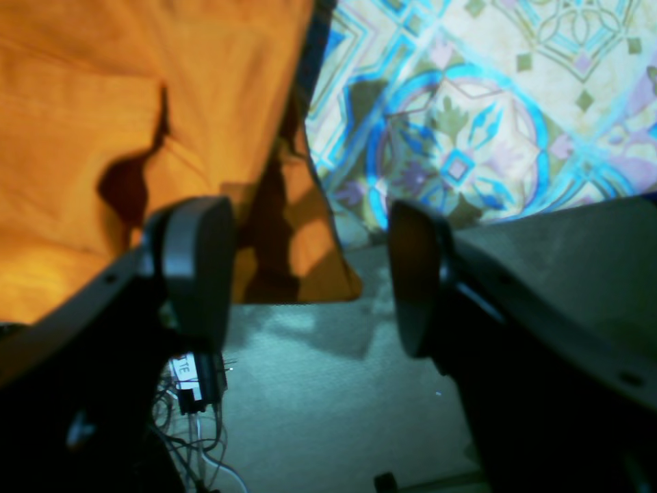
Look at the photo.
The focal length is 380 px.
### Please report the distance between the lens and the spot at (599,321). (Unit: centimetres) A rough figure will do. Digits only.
109

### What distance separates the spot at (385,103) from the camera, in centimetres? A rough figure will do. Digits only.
17

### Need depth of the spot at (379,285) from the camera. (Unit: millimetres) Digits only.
1056

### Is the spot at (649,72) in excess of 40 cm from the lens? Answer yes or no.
No

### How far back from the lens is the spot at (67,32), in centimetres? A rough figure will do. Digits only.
13

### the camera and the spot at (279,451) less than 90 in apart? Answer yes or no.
Yes

